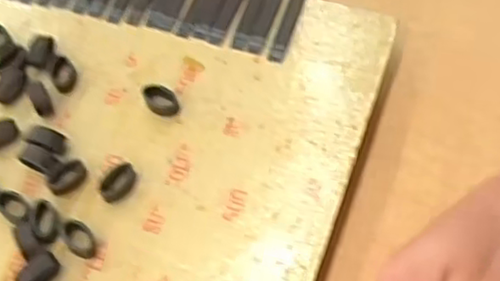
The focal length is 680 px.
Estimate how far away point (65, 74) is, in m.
0.387
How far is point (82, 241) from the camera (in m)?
0.340
